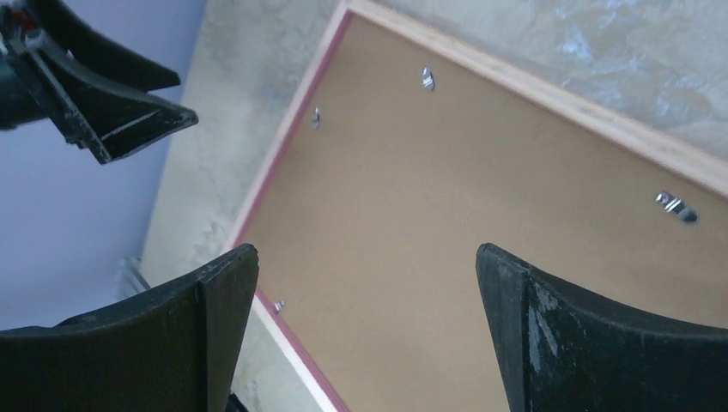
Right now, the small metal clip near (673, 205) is 0.196 meters from the gripper tips.
